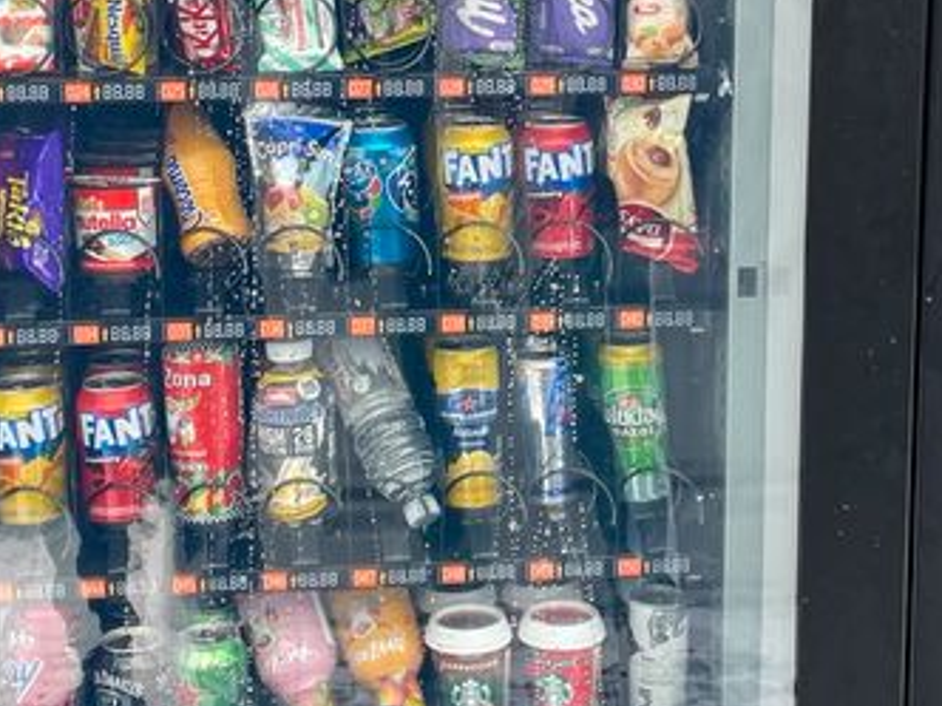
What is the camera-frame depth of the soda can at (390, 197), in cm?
164.6
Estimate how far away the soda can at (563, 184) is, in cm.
164.4
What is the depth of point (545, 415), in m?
1.680
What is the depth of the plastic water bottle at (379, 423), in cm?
168.9
